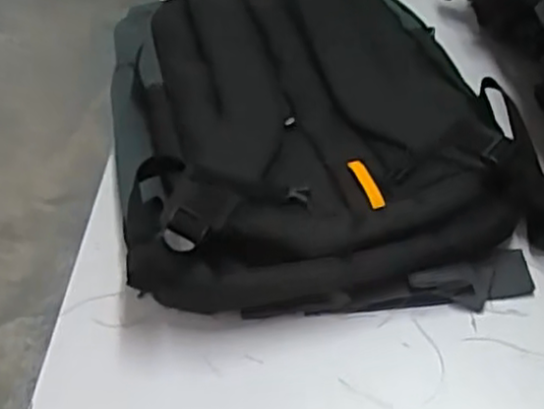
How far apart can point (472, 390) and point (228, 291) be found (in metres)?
0.198

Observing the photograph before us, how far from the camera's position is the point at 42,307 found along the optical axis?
184.6 cm

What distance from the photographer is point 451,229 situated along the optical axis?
0.580 m

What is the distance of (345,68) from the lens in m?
0.849

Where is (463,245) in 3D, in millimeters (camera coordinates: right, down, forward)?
(157, 34, 581)

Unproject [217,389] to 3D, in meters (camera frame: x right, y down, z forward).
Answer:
(-0.039, 0.138, 0.558)

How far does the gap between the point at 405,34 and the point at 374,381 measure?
423 millimetres

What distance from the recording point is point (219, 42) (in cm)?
88.3

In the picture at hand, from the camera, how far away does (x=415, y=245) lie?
57.6cm

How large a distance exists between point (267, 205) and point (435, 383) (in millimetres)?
190

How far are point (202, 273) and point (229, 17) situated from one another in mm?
465

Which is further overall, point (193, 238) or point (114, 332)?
point (114, 332)

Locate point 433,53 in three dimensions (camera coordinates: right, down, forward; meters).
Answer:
(0.181, -0.168, 0.782)

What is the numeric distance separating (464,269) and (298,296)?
136mm

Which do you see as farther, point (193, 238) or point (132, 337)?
point (132, 337)

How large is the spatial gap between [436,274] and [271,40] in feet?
1.461

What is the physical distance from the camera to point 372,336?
57.0cm

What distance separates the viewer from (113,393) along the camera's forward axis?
570mm

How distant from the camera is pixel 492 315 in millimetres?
567

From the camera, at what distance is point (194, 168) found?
62.1cm
